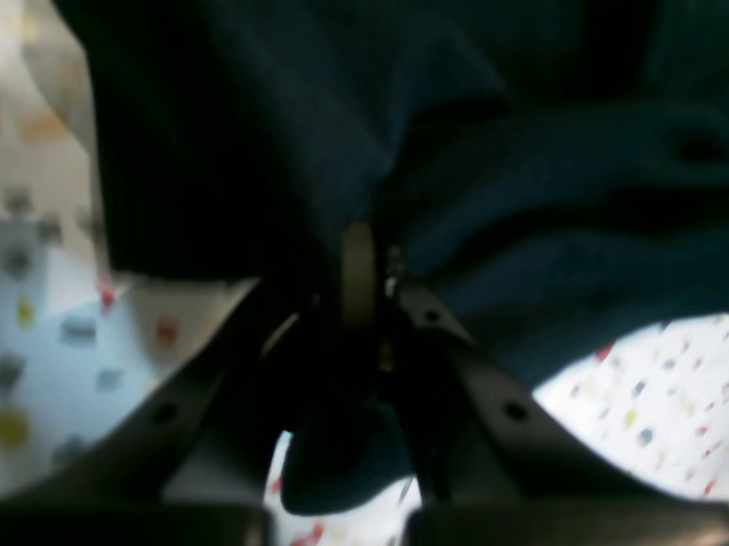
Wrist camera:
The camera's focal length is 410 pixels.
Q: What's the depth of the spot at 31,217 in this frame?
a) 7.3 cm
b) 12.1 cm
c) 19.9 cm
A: b
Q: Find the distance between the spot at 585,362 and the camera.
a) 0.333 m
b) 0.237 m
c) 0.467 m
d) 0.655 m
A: b
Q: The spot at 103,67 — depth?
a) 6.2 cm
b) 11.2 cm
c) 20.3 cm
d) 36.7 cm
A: b
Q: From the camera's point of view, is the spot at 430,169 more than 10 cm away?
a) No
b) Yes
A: b
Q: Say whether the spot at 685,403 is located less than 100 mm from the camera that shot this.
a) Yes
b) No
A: b
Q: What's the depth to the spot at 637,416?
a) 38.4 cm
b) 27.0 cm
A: b
